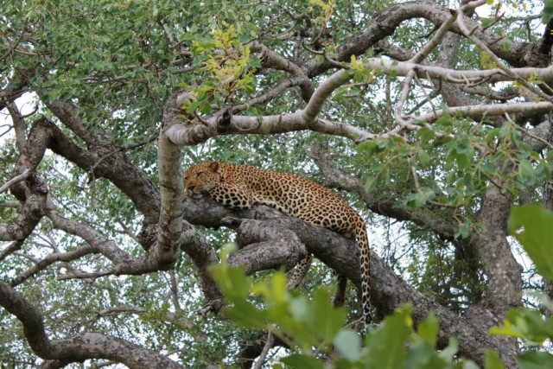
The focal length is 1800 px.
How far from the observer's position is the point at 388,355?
8.02 ft

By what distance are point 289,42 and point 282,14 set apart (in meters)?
2.52

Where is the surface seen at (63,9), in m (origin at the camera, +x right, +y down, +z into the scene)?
(-1.73, -1.42, 14.58)

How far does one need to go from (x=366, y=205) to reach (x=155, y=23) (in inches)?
241

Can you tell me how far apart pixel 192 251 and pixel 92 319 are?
356 centimetres

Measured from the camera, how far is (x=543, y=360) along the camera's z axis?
9.04 ft

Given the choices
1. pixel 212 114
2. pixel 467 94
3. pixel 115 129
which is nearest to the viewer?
pixel 212 114

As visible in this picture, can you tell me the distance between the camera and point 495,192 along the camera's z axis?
1797 centimetres

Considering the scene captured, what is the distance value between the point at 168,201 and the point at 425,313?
3.71 m

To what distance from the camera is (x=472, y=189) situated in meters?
8.79

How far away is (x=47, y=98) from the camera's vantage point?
45.6 feet

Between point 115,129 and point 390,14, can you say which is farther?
point 390,14

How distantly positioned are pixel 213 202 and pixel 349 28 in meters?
3.85

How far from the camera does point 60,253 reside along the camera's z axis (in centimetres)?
1538

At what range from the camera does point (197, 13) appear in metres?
13.8

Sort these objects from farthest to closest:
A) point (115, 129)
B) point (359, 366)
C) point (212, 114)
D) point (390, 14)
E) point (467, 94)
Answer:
point (467, 94) → point (390, 14) → point (115, 129) → point (212, 114) → point (359, 366)

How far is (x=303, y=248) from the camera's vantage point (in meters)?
13.3

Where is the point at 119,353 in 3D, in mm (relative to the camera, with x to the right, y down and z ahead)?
(-1212, 1309, 13891)

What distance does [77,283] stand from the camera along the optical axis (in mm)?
20391

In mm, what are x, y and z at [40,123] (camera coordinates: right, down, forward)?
(-1805, -469, 13727)

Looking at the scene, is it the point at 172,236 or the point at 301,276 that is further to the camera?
the point at 301,276

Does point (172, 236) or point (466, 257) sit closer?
point (172, 236)

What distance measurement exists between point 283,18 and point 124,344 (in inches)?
160
